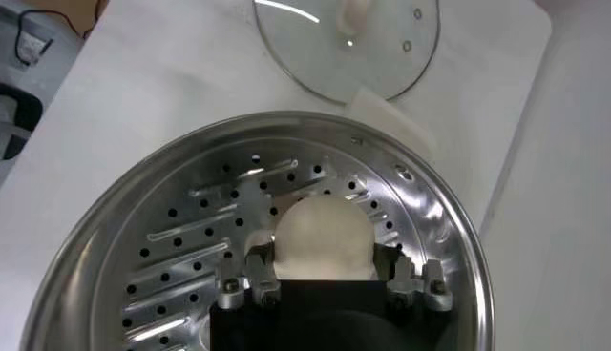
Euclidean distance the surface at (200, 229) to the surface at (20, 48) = 94 centimetres.
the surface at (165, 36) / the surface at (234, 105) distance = 12 centimetres.
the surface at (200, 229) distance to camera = 25 centimetres.
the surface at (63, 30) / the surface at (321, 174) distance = 94 centimetres.
